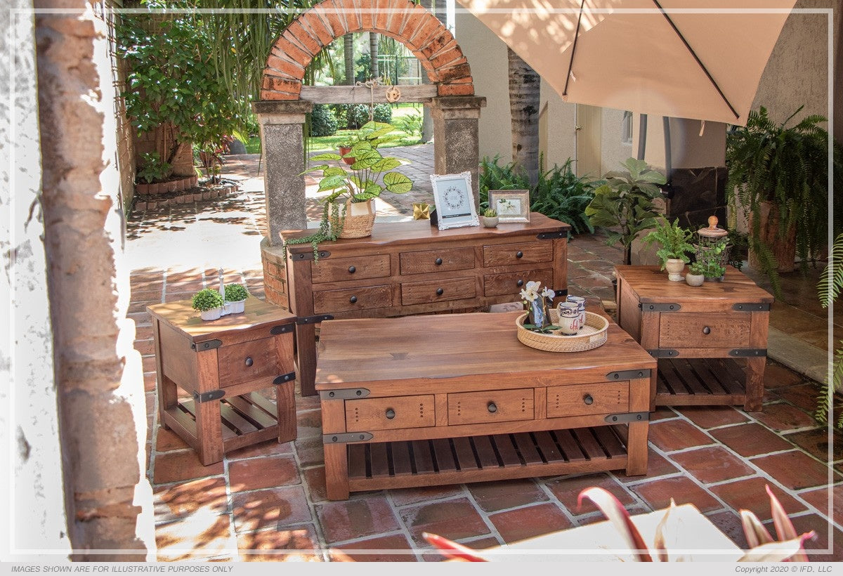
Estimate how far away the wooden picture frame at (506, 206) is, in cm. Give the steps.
Opposite edges: (488, 206), (529, 206)
Real span ≈ 27.8 cm
Apparent span = 529 - 488 = 41 px
Focal length ≈ 840 px
Distance from the camera = focal length × real span / apparent span = 840 × 27.8 / 41 = 569.6 cm
